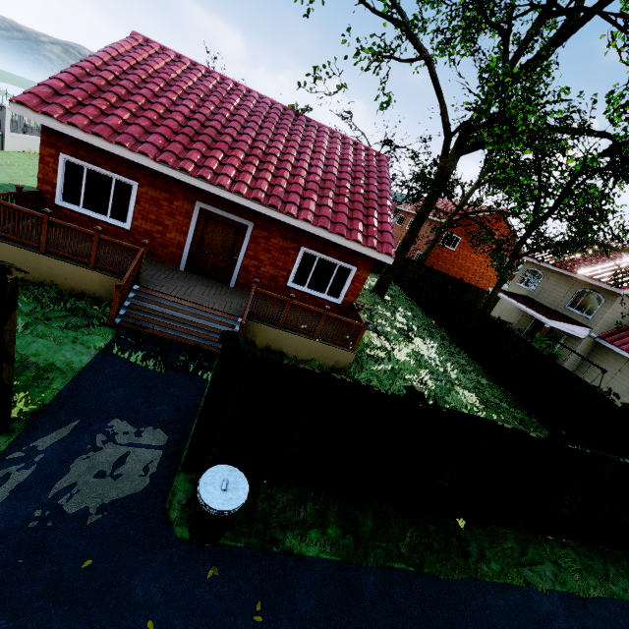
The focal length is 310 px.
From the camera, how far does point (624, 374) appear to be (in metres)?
18.2

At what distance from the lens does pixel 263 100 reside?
12109 millimetres

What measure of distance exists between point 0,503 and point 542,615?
27.4 ft

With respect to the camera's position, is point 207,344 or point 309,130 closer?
point 207,344

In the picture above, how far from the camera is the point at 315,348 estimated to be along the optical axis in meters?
9.45

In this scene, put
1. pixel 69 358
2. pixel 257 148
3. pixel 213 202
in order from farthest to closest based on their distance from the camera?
1. pixel 257 148
2. pixel 213 202
3. pixel 69 358

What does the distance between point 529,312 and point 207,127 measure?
21.2 meters

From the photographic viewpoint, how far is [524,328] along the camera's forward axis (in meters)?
24.1

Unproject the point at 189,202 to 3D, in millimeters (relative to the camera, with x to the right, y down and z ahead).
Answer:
(-3710, -3303, 9312)

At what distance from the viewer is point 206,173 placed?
337 inches

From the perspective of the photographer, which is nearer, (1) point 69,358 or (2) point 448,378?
(1) point 69,358

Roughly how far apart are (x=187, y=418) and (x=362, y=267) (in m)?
7.11

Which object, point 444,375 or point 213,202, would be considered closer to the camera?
point 213,202

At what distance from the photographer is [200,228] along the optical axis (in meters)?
9.67

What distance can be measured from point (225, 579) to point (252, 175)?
9.25 metres

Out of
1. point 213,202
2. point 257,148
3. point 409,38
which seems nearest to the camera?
point 213,202

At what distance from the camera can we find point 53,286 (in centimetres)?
789

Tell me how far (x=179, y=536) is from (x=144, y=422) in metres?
2.04

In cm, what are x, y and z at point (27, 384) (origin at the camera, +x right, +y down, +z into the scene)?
(-486, 119, 531)

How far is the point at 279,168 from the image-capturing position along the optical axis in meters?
10.1

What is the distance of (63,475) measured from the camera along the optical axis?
4375mm

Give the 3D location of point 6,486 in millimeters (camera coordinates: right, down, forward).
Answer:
(-3938, 2204, 4020)

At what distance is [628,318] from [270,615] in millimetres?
25622
